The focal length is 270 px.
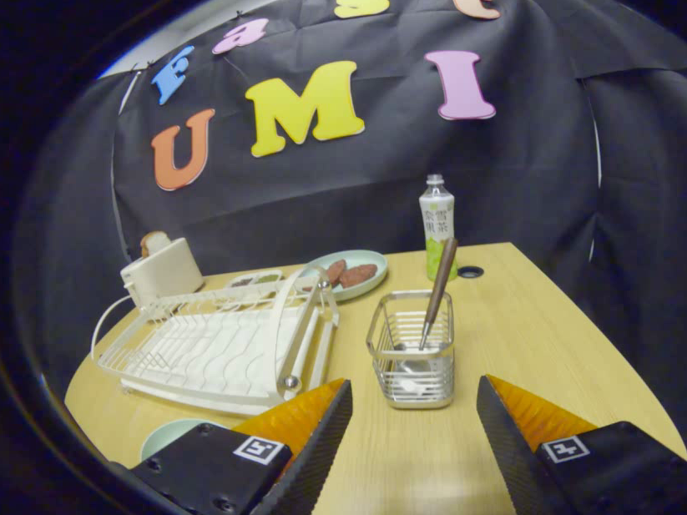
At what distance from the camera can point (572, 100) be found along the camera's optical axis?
43.6 centimetres

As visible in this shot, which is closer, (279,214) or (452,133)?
(452,133)

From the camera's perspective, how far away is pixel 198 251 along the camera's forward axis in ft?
2.872

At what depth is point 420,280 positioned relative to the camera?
1.659 ft

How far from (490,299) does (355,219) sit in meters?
0.457

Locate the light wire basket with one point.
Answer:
[411, 361]

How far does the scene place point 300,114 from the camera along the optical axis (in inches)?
26.07

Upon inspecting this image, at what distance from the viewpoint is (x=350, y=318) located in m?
0.422

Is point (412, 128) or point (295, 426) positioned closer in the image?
point (295, 426)

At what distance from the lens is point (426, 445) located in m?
0.173

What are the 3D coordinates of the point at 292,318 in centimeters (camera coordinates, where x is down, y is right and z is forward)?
(11.4, -9.0, 44.2)

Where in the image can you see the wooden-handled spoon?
[436,291]

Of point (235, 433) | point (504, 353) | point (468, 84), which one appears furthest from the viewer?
point (468, 84)

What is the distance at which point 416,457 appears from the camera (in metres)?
0.162

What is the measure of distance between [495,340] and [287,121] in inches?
30.97

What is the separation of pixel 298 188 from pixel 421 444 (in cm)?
72.6

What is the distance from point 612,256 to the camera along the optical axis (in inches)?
19.02

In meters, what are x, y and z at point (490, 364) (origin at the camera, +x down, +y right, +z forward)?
(0.141, 0.161, 0.250)

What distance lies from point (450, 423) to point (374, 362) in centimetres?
10.2

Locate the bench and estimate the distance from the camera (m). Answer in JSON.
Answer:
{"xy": [544, 337], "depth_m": 0.257}
